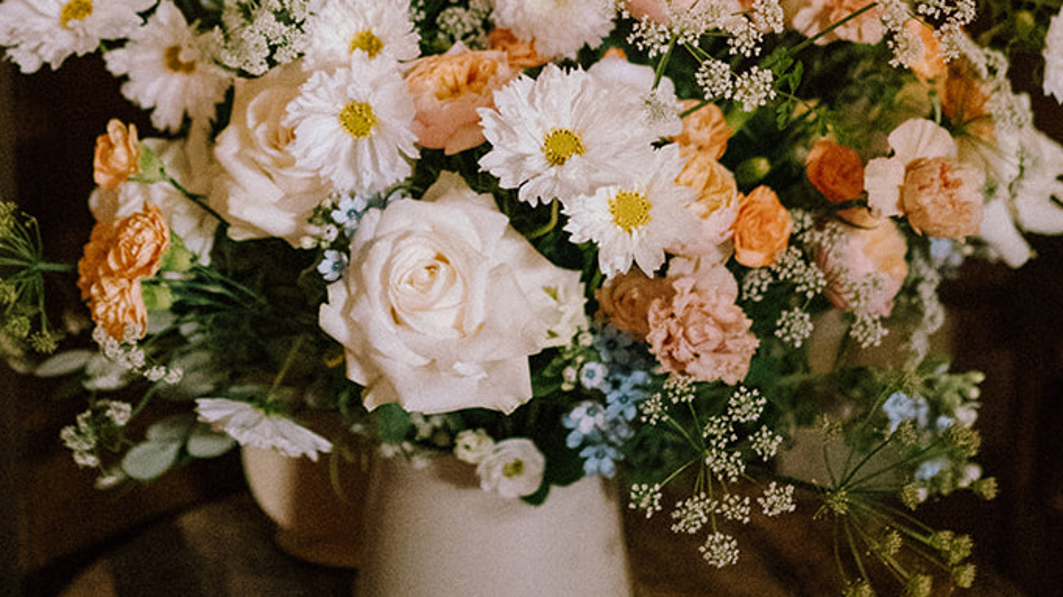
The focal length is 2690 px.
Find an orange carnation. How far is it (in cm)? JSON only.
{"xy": [123, 270], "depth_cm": 109.3}
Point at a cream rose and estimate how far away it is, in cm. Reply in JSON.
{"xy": [446, 303], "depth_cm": 104.5}
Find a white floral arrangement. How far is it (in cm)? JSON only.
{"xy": [496, 88], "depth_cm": 107.1}
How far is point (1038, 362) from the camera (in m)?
1.785
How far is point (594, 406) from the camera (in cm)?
113.2
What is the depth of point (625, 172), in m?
1.044
